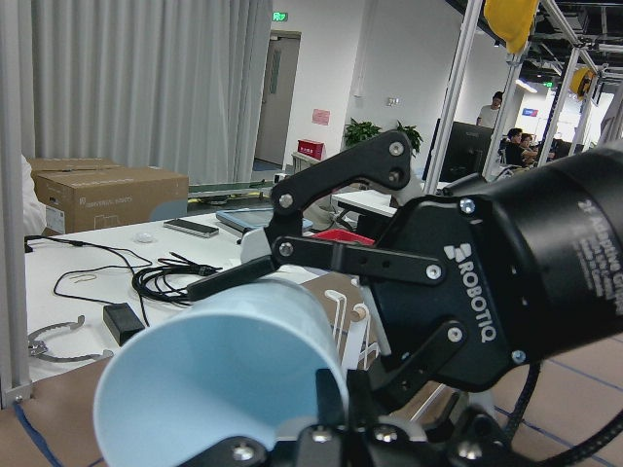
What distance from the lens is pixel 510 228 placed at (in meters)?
0.160

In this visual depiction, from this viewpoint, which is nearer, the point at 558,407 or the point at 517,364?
the point at 517,364

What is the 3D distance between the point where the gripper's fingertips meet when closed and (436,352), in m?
0.038

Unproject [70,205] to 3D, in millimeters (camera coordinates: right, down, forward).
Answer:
(-1433, -175, 2657)

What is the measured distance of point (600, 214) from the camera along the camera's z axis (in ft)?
0.510

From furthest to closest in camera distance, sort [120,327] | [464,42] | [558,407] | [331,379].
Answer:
1. [464,42]
2. [120,327]
3. [558,407]
4. [331,379]

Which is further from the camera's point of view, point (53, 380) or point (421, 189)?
point (53, 380)

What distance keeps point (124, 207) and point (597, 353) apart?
276.9 centimetres

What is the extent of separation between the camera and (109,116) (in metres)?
3.575

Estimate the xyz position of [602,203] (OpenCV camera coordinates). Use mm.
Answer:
(100, -11, 157)

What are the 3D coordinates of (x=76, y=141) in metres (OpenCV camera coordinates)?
(-1.805, -0.714, 3.426)

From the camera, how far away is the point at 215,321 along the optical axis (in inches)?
7.91

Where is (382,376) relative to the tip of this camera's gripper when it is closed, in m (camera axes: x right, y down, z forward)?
(0.014, -0.002, 0.018)

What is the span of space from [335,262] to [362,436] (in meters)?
0.070

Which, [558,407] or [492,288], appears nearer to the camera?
[492,288]

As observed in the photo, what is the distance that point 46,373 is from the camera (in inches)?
27.13

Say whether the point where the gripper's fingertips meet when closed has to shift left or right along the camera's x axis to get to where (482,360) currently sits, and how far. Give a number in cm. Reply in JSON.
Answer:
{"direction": "right", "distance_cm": 5.3}

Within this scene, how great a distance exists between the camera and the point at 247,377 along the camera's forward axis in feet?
0.682

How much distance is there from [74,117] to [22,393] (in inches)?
132.58

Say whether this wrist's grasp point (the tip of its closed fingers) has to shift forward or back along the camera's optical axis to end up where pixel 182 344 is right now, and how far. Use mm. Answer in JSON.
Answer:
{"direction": "forward", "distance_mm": 19}

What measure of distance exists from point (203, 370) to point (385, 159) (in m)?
0.115

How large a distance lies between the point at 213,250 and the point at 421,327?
1174 millimetres

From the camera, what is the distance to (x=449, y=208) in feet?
0.571

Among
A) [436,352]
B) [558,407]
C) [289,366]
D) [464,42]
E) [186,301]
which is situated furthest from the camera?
[464,42]

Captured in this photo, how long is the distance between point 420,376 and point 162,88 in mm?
4158

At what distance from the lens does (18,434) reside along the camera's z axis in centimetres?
48.1

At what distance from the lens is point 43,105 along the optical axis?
3167mm
